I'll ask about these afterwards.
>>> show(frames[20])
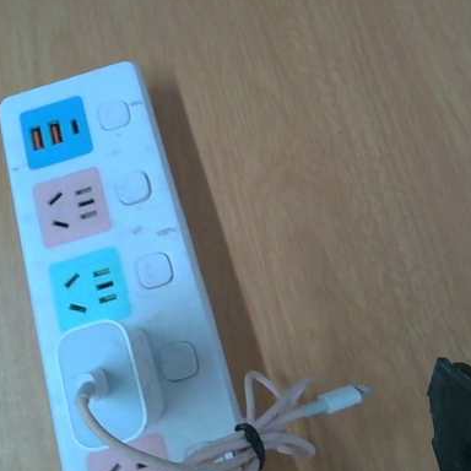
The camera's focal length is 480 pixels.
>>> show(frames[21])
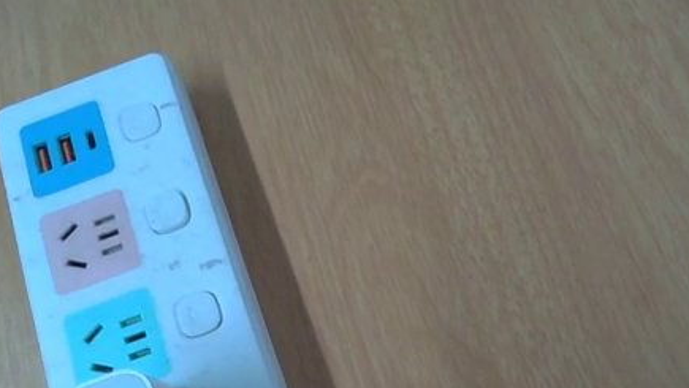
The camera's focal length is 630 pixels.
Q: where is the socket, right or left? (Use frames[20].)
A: Left.
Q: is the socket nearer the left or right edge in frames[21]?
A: Left.
